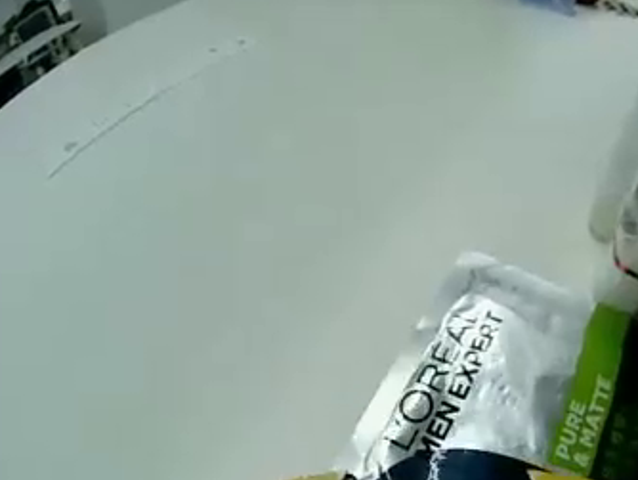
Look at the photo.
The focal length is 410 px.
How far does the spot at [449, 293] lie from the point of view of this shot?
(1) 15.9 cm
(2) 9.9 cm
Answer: (1) 15.9 cm
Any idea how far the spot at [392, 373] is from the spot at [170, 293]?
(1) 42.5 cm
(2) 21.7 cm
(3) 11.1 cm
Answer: (3) 11.1 cm
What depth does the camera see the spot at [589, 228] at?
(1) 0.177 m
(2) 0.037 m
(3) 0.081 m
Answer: (1) 0.177 m
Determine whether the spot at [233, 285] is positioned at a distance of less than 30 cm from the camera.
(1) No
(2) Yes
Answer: (2) Yes
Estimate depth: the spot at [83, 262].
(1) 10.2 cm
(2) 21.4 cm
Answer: (2) 21.4 cm
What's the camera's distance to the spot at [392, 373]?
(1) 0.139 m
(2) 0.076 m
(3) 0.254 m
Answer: (1) 0.139 m
